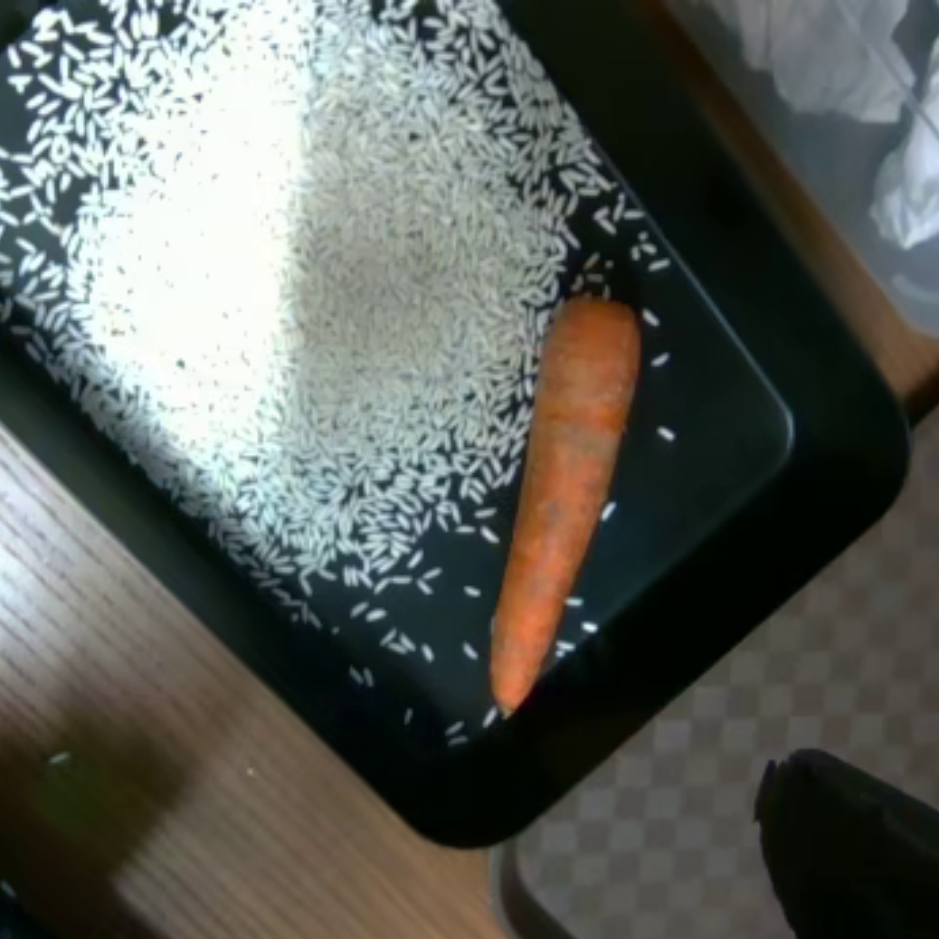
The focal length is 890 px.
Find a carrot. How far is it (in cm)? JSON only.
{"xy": [590, 370], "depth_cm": 24.8}
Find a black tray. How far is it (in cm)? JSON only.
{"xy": [758, 500], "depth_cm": 29.1}
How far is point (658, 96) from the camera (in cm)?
23.8
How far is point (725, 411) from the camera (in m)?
0.285
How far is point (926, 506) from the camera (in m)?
0.301
